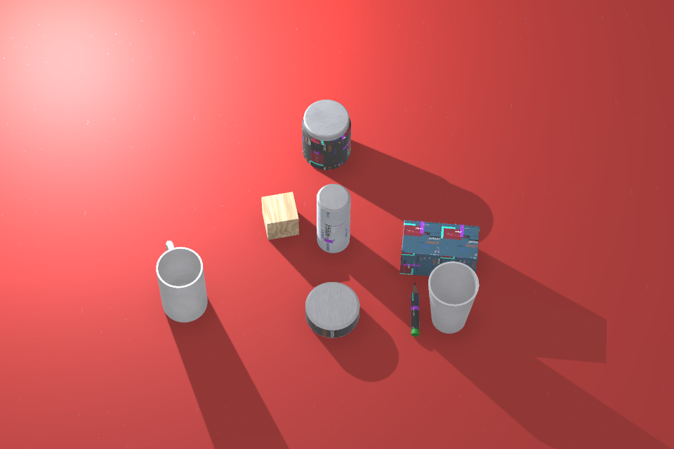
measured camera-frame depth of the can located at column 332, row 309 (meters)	2.57
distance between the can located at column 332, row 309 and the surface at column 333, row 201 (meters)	0.17
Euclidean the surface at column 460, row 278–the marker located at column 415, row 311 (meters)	0.10
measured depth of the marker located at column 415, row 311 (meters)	2.59
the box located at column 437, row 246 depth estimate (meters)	2.59
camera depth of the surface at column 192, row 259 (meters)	2.55
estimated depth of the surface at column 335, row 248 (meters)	2.64
